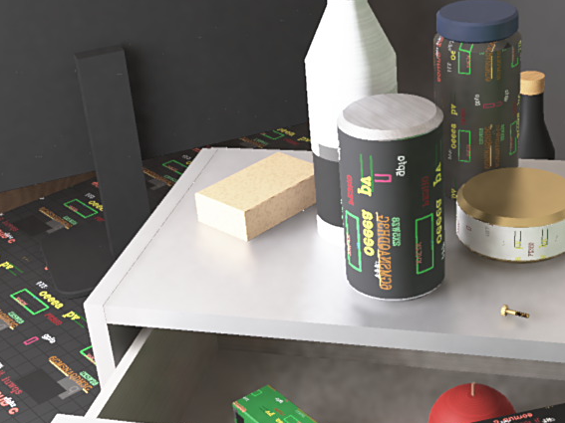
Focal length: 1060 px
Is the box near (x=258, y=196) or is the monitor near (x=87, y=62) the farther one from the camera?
monitor
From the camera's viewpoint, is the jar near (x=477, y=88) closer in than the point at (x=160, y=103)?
Yes
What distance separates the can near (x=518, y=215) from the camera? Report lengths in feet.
2
